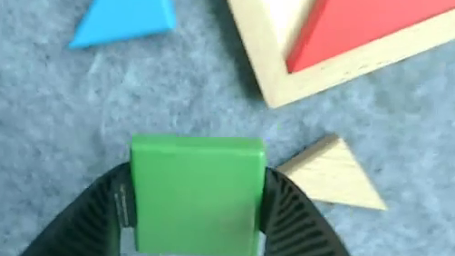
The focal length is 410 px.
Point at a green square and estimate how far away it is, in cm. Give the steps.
Location: (197, 184)
Endpoints: (135, 194), (260, 198)
Size in the image = sqrt((260 - 135)^2 + (198 - 194)^2) = 125 px
True size: about 3.5 cm
Depth = focal length * true size / size in the image = 410 * 3.5 / 125 = 11.5 cm
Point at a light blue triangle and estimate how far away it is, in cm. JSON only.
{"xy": [132, 5], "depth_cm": 12.0}
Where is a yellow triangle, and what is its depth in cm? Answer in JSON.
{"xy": [326, 171], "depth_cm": 14.1}
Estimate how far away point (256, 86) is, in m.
0.140
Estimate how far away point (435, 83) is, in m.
0.140
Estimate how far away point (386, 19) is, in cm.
12.3
